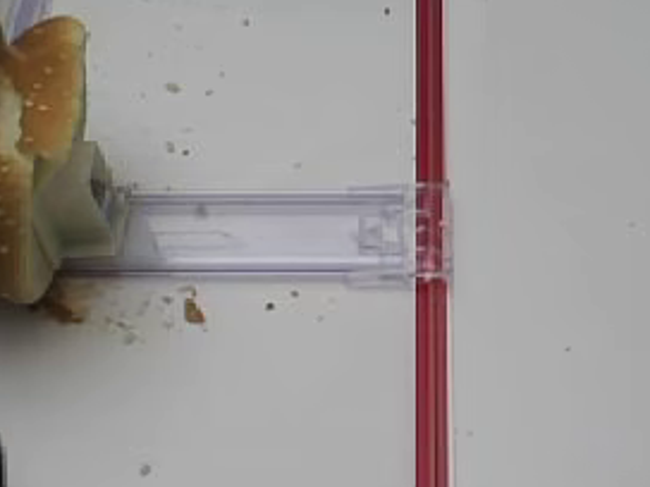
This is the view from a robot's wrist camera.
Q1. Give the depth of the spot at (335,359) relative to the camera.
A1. 38.3 centimeters

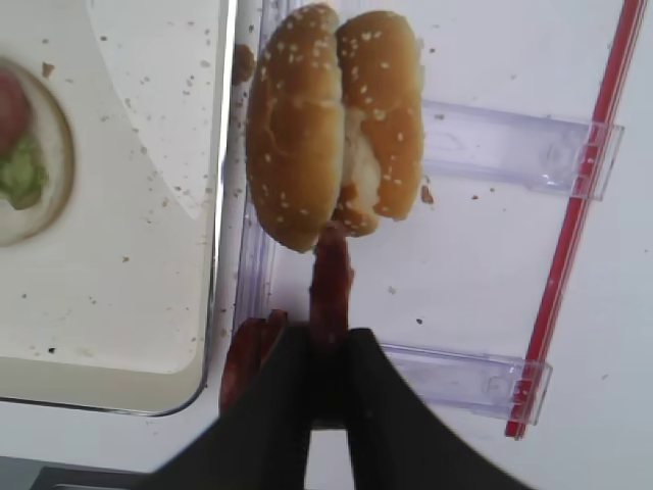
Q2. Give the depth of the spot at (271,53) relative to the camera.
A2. 16.6 centimeters

